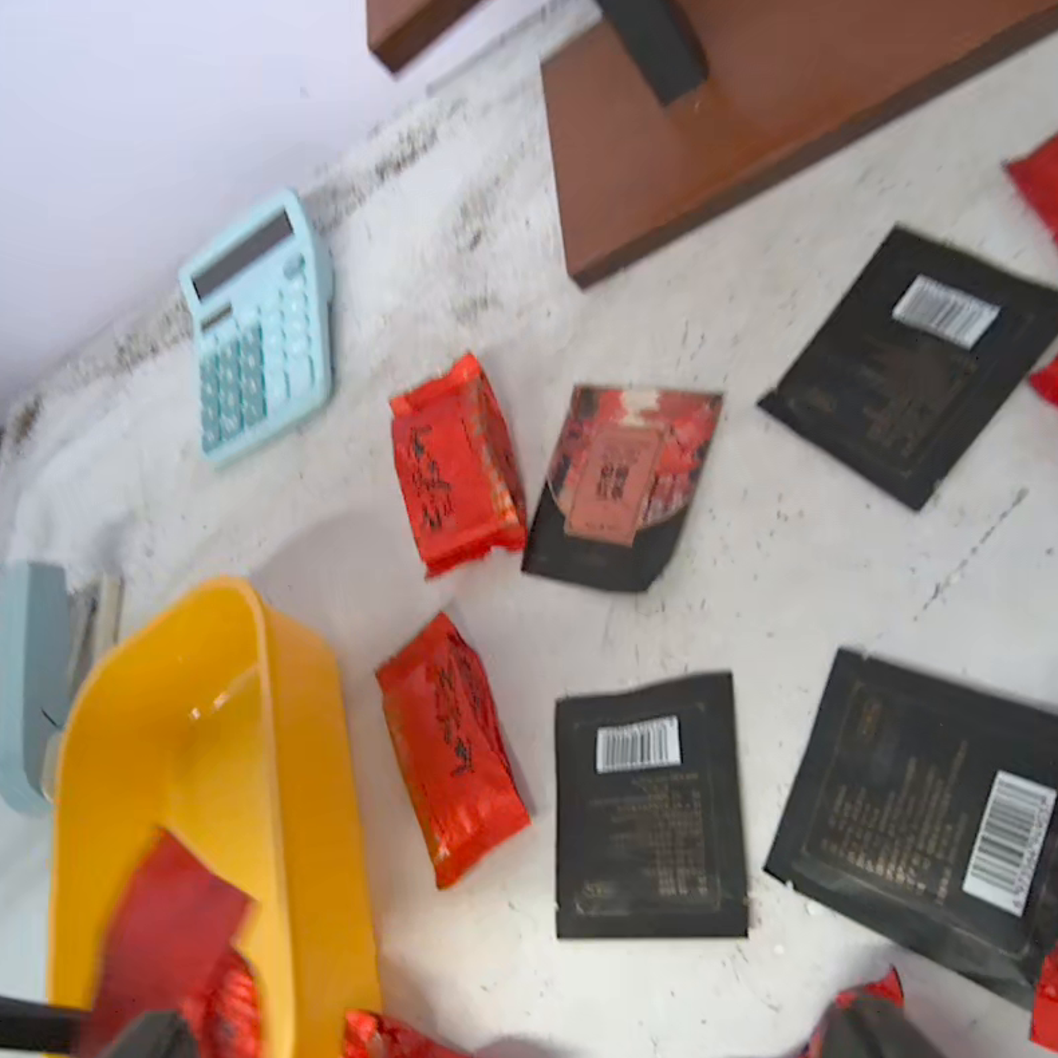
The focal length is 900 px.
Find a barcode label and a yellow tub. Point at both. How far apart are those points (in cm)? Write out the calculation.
Barcode label: at (1023, 806), depth: about 27.1 cm
Yellow tub: at (202, 734), depth: about 51.9 cm
Gap across the image: about 33.1 cm
Depth gap = 51.9 - 27.1 = 24.8 cm
Distance = sqrt(gap across the image^2 + depth gap^2) = sqrt(33.1^2 + 24.8^2) = 41.4 cm
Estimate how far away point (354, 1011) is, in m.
0.356
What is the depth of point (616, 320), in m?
0.438
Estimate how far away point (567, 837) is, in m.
0.359
